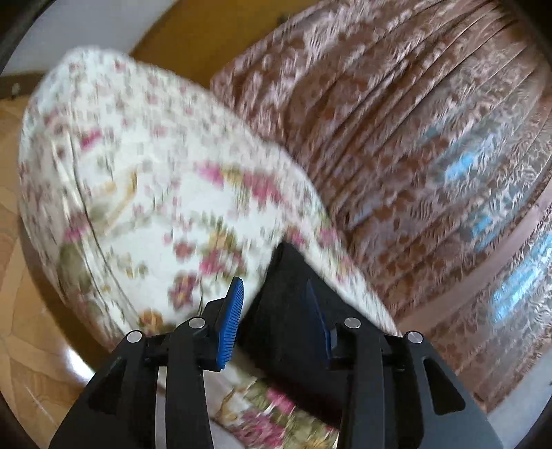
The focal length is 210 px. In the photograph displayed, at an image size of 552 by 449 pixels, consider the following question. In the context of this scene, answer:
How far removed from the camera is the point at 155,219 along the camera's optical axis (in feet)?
0.514

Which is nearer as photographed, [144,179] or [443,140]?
[144,179]

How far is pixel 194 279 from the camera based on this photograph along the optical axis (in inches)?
6.08

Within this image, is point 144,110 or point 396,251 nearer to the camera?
point 144,110

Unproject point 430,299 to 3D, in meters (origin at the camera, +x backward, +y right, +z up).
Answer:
(-0.606, 0.568, -0.254)

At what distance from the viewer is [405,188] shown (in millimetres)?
538

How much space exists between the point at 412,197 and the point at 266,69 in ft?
1.882

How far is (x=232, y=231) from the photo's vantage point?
23.1cm

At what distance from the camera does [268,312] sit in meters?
0.195

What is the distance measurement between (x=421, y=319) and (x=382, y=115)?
2.343ft

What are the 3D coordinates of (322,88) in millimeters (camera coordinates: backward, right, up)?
(-515, 135, 417)

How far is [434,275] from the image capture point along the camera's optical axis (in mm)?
564

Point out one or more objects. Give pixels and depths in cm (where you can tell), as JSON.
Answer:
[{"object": "wooden parquet floor", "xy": [21, 345]}, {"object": "black pants", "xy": [290, 311]}, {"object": "floral cover", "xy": [155, 193], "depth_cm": 17.0}]

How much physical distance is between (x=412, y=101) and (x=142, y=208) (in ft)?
2.203

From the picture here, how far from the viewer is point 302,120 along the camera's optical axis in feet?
1.910

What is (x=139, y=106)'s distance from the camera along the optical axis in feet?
0.741

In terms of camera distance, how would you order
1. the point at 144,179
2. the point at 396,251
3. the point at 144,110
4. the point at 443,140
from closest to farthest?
1. the point at 144,179
2. the point at 144,110
3. the point at 443,140
4. the point at 396,251

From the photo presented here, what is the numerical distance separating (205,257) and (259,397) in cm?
12.7
